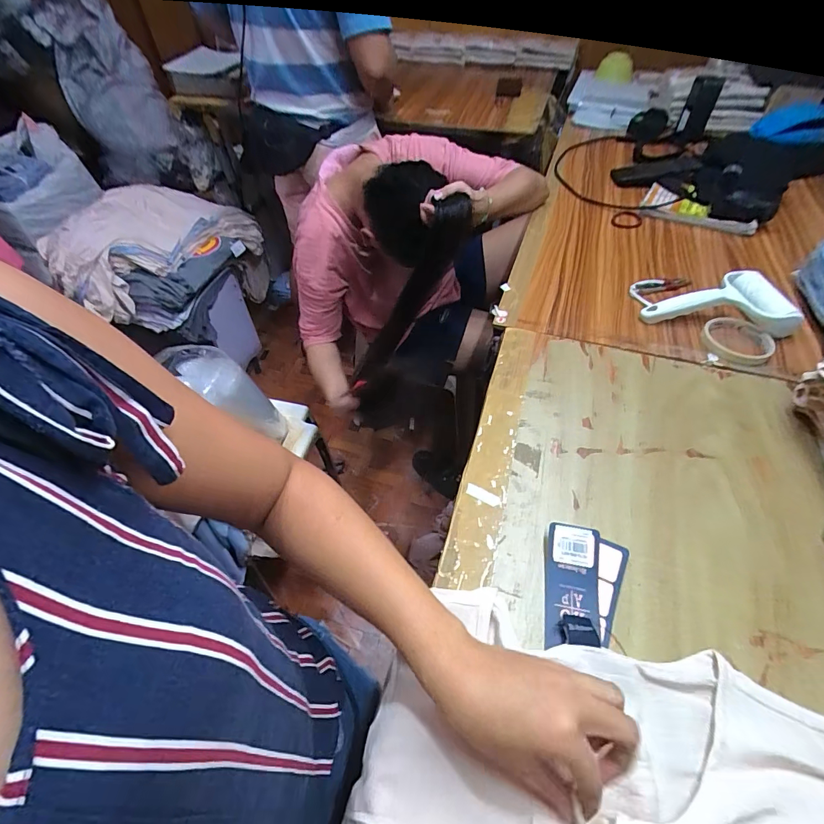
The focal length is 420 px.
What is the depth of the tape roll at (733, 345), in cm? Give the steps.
Edges: (702, 329), (773, 354)
Real size ≈ 10.4 cm
Apparent size = √((773 − 702)² + (354 − 329)²) = 75 px
Depth = focal length × real size ÷ apparent size = 420 × 10.4 ÷ 75 = 58.2 cm
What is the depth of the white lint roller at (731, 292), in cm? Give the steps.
Edges: (641, 309), (799, 327)
Real size ≈ 23.2 cm
Apparent size = √((799 − 641)² + (327 − 309)²) = 159 px
Depth = focal length × real size ÷ apparent size = 420 × 23.2 ÷ 159 = 61.3 cm
